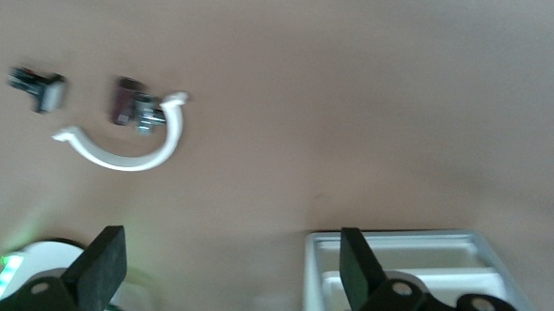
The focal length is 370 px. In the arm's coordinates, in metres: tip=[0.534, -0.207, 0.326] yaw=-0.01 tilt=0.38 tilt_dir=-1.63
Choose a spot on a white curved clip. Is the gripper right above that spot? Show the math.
White curved clip: at (71, 134)
Spot straight below the gripper: (251, 41)
Offset right in the picture ≈ -0.258 m
Offset up in the picture ≈ -0.129 m
Picture right, in the arm's axes = (cos(yaw), sin(yaw)) = (cos(-0.01), sin(-0.01)) = (1.000, -0.010)
Picture up, in the arm's axes = (-sin(yaw), cos(yaw)) = (0.010, 1.000)
Move = offset right × picture right + offset up × picture up = -0.258 × (1.000, -0.010) + (-0.129) × (0.010, 1.000) = (-0.259, -0.126) m
New position = tip + move = (0.534, -0.207) + (-0.259, -0.126) = (0.275, -0.333) m
Length of the move = √((-0.259)² + (-0.126)²) = 0.288 m
Lined up (within 0.02 m)? 0.288 ≥ 0.02, so no
